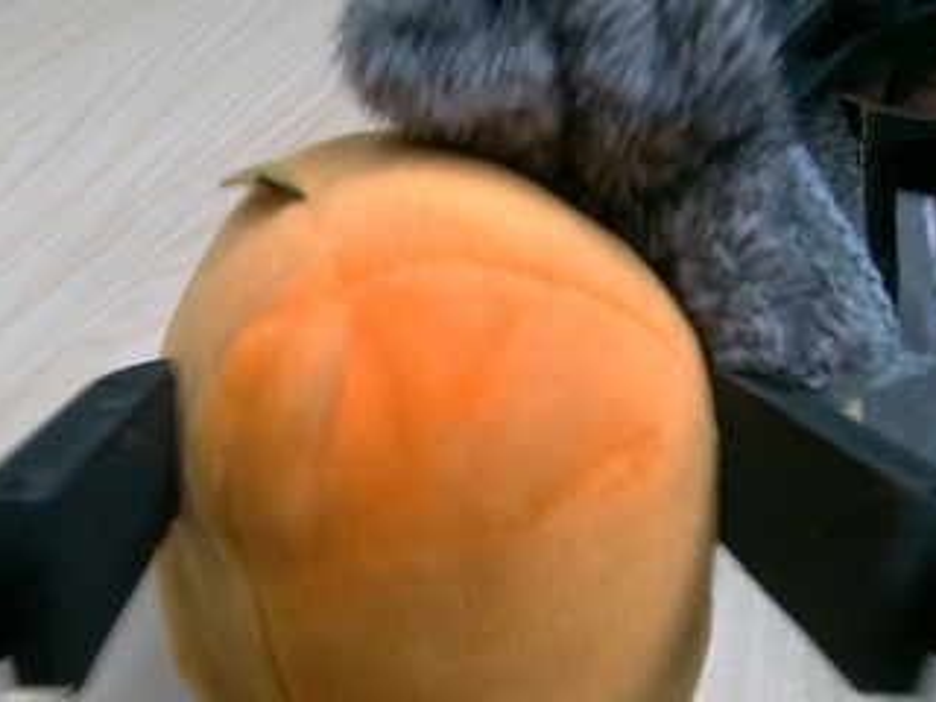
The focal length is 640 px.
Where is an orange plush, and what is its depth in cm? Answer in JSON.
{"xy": [440, 545], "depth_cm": 6.9}
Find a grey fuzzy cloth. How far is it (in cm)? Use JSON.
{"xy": [615, 95], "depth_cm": 8.0}
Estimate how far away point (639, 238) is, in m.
0.098
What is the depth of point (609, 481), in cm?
7.0
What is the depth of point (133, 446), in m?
0.074
